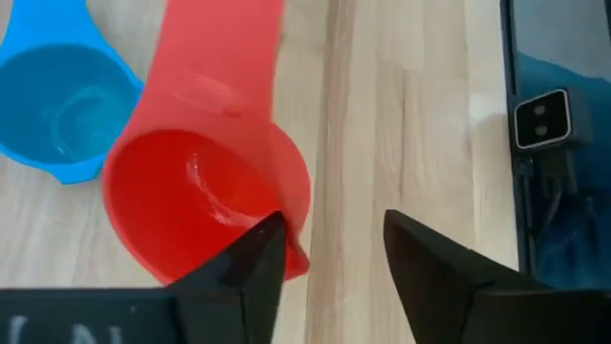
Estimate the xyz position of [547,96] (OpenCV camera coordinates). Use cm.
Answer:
(20.0, -6.6, 25.6)

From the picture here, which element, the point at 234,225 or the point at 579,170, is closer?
the point at 234,225

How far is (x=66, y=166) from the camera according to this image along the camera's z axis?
6.00 inches

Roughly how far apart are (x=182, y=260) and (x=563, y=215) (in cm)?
32.5

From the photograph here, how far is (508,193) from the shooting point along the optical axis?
0.271m

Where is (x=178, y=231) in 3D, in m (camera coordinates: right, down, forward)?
(-0.051, 0.022, 0.121)

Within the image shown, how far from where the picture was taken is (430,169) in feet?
0.831

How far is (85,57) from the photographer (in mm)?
170

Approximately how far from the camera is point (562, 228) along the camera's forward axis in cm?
27.9

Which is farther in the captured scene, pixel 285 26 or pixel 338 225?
pixel 285 26

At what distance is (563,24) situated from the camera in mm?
338

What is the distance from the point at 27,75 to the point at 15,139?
0.037 m

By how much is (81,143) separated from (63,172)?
42 mm

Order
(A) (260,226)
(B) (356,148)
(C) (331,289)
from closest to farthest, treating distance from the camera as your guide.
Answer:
(A) (260,226), (C) (331,289), (B) (356,148)

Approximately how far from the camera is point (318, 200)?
0.223m

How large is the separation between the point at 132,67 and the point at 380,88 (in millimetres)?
185

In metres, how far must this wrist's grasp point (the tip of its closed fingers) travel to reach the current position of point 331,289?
0.119

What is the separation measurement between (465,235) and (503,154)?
0.088m

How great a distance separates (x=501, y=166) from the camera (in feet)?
0.901

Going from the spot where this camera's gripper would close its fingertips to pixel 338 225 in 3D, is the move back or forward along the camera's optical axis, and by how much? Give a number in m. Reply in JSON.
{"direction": "forward", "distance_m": 0.114}

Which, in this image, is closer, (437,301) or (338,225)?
(437,301)

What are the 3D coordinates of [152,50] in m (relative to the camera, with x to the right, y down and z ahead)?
(-0.108, -0.086, 0.212)

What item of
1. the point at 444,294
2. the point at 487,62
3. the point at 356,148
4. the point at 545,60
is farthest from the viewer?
the point at 545,60

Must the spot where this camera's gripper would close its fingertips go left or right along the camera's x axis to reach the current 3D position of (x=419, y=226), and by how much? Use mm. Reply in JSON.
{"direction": "right", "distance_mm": 23}

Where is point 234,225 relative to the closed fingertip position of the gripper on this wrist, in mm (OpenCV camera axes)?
(-42, 2, 24)

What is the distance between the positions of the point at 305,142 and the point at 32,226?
0.565 ft

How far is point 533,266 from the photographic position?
0.862ft
